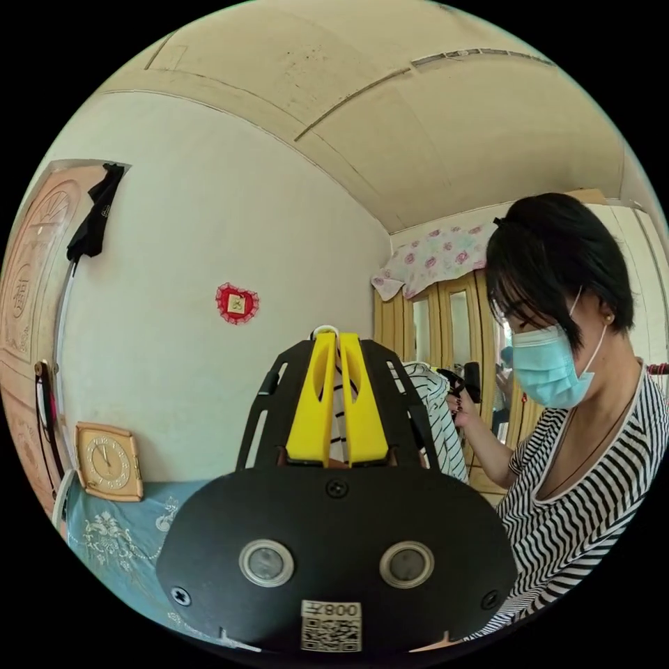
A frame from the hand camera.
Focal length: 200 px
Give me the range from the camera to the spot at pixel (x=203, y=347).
37.4 inches
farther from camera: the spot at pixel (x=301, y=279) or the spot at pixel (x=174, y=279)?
the spot at pixel (x=301, y=279)
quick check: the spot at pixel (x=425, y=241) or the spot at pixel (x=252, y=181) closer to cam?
the spot at pixel (x=252, y=181)
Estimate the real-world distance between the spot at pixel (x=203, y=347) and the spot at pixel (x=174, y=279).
16.5 inches
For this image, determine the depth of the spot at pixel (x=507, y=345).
53.3 inches
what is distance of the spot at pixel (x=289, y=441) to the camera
2.5 inches
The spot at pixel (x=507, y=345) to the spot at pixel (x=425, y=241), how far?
53.4 inches
